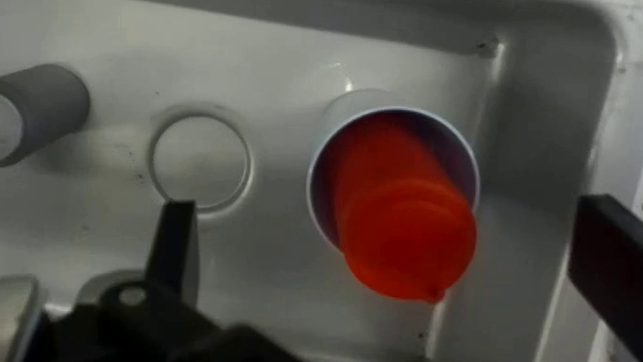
How wide is the red squeeze bottle at (403, 214), for grasping purposes? Answer: 0.034 m
Let me know the depth of the grey cylinder at (25, 108). Answer: 0.217 m
How far is the red squeeze bottle at (403, 214) located from the grey cylinder at (25, 108)? Answer: 0.122 m
From this vantage point, how far off is the red squeeze bottle at (403, 214)? Answer: 0.169 m
